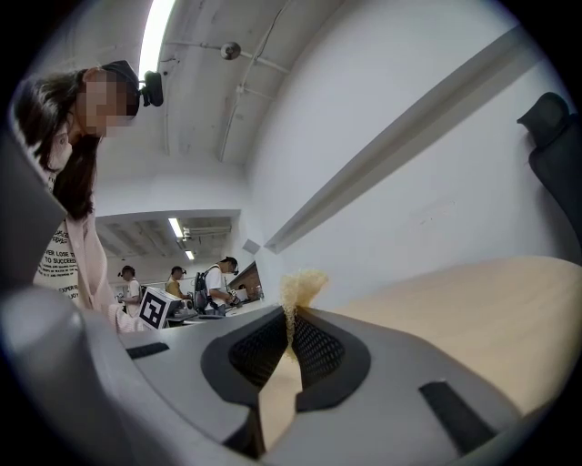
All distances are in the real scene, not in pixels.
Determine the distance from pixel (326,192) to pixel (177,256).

6.34 metres

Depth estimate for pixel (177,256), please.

4.68 metres

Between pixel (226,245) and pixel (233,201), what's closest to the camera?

pixel (233,201)

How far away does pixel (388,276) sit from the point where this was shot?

0.65 metres

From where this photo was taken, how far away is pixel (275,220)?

1.36 metres

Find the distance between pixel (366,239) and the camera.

0.75 metres

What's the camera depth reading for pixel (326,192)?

0.88 metres

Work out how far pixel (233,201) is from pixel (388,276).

1.90 metres

